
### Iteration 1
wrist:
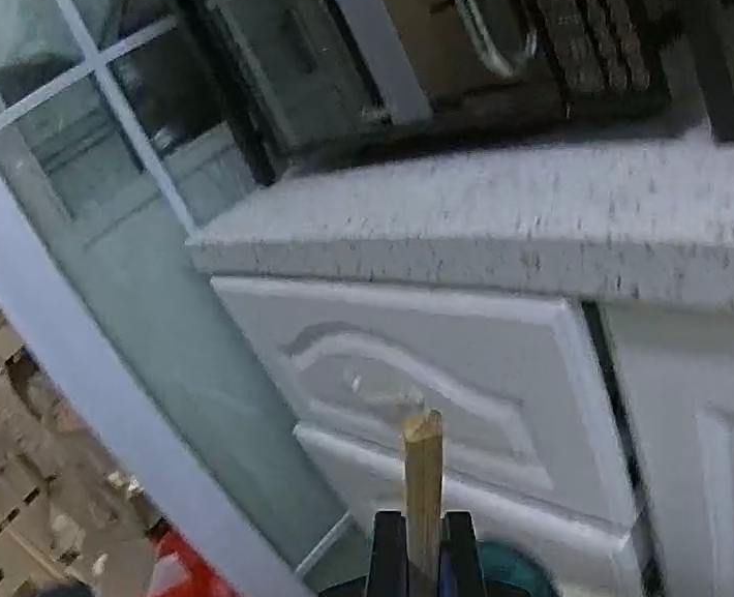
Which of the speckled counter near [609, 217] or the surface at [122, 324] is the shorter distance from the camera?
The speckled counter near [609, 217].


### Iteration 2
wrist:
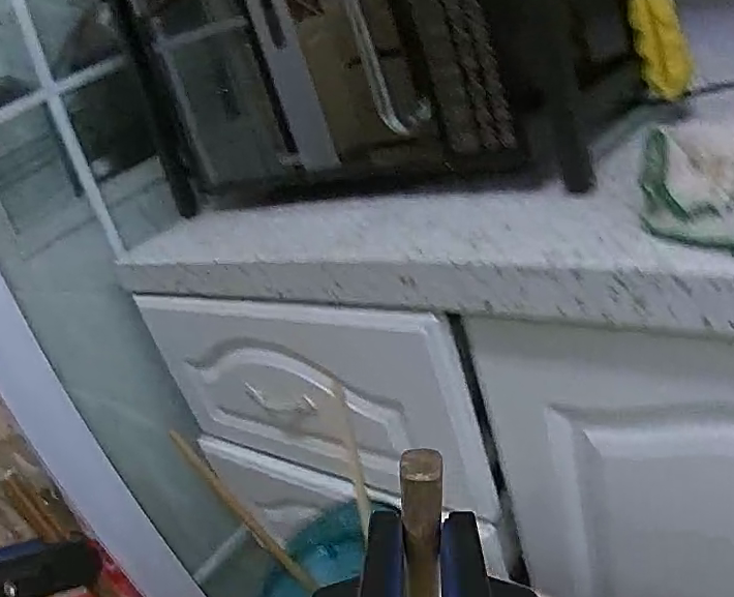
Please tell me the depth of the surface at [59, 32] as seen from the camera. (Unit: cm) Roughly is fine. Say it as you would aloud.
Seventy-three centimetres.

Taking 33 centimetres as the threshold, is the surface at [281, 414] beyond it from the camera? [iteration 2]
Yes.


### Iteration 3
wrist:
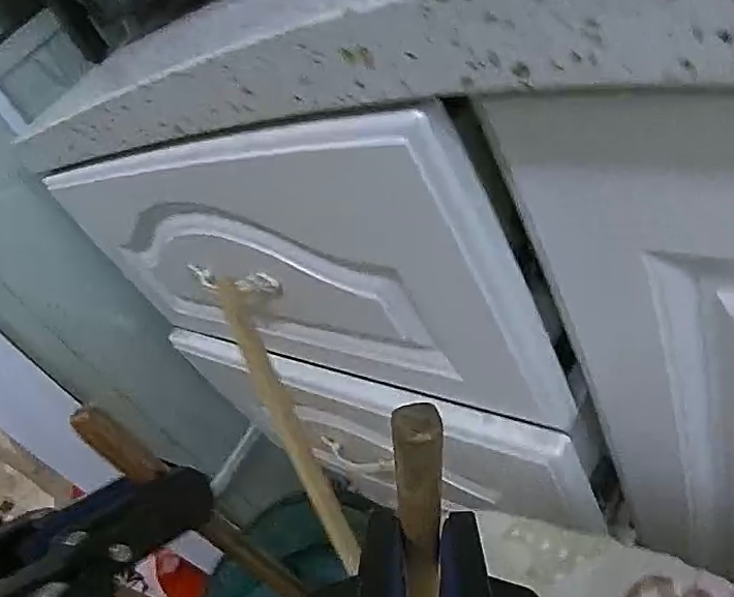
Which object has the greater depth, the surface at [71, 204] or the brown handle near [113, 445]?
The surface at [71, 204].

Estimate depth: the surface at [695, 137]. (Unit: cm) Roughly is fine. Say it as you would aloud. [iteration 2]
Thirty-seven centimetres.

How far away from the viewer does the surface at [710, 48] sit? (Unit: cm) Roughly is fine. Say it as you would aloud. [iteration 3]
Fourteen centimetres.

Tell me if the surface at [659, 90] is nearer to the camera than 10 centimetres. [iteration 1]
No.

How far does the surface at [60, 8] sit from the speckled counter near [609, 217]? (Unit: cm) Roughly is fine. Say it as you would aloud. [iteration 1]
Sixty-three centimetres.

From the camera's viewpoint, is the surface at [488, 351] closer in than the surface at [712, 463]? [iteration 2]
No.

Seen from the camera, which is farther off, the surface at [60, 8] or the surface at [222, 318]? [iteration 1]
The surface at [222, 318].

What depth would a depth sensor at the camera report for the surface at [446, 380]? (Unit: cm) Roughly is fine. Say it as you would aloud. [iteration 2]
Forty-nine centimetres.

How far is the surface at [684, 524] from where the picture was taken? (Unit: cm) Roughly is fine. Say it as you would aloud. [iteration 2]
Forty-three centimetres.

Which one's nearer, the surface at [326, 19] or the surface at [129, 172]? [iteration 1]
The surface at [326, 19].

